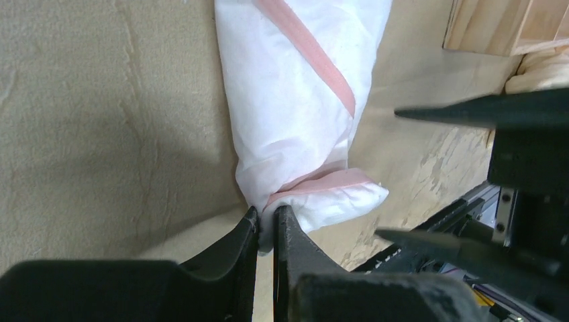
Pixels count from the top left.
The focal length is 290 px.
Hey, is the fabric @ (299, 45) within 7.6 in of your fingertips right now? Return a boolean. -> True
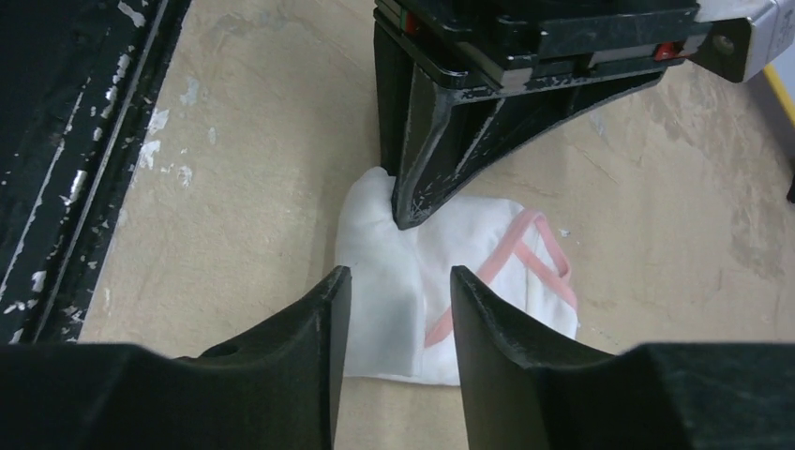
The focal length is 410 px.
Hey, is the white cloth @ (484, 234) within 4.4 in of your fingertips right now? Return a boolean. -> True
